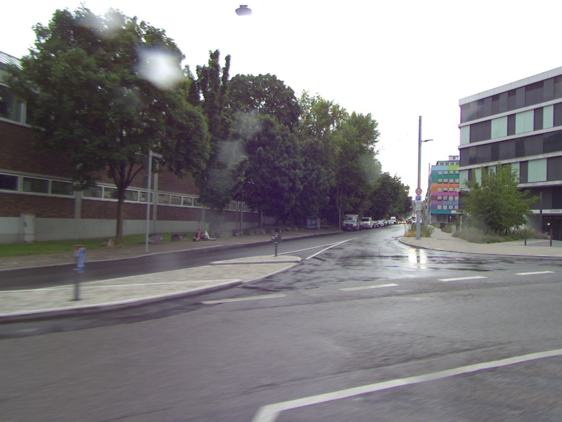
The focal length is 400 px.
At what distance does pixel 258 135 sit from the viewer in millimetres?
34795

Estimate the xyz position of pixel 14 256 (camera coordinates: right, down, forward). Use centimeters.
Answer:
(-911, 150, 1361)

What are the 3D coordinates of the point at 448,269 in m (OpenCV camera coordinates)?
(4.72, 1.60, 11.21)

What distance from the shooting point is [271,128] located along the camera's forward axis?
34.9 metres

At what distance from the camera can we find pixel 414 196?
33276mm

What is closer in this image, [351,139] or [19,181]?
[19,181]

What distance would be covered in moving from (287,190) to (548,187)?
133 ft

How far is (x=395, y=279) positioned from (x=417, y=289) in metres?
1.41

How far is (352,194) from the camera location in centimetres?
6854

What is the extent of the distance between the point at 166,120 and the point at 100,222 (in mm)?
9495

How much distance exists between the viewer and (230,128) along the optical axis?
97.6ft

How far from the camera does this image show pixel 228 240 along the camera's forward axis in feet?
73.9

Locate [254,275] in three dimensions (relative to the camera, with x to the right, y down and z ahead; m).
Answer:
(-0.68, 1.58, 10.14)

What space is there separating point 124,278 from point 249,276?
9.79 feet

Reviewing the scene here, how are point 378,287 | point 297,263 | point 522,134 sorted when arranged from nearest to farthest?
point 378,287 → point 297,263 → point 522,134

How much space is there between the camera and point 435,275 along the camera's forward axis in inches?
401

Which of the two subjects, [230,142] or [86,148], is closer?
[86,148]

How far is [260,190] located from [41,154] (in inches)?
695

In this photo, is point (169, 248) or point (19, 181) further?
point (19, 181)

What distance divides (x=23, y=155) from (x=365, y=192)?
62.1 metres

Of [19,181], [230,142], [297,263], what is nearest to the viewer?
[297,263]

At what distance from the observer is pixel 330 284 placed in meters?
8.91

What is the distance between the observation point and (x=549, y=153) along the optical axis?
174ft
